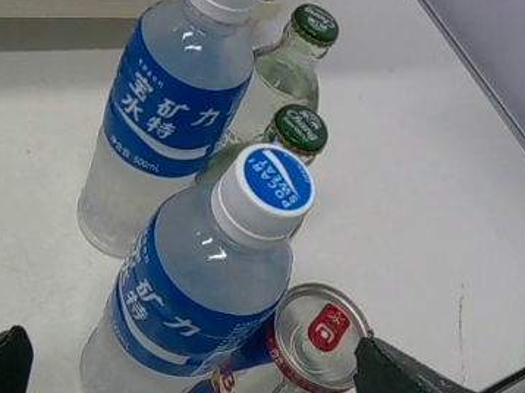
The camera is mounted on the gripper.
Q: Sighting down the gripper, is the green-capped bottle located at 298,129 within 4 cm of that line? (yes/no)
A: no
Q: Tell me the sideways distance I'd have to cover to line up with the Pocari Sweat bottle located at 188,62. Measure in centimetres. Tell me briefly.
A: 0.7 cm to the left, approximately.
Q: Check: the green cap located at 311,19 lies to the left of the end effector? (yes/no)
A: no
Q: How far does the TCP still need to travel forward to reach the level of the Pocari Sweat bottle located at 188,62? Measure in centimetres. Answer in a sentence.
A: That'd be 15.8 cm.
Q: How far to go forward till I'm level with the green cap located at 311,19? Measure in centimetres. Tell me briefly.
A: 22.0 cm.
